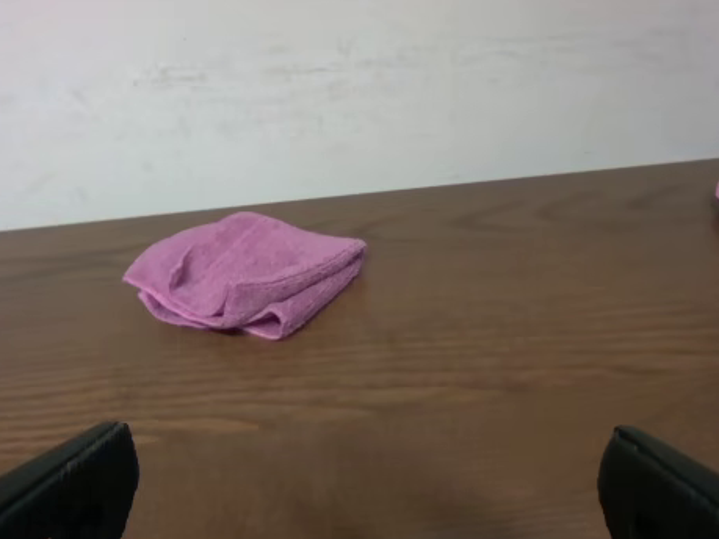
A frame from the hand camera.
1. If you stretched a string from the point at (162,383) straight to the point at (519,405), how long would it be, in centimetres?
Straight line: 24.6 centimetres.
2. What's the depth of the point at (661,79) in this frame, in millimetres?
About 629 millimetres from the camera.
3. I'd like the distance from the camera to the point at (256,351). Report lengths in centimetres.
The depth is 38.7 centimetres.
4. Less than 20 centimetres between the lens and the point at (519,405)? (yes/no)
No
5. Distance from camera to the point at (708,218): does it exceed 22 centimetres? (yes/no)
Yes
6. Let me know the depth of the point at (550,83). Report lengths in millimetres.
Maybe 620 millimetres.
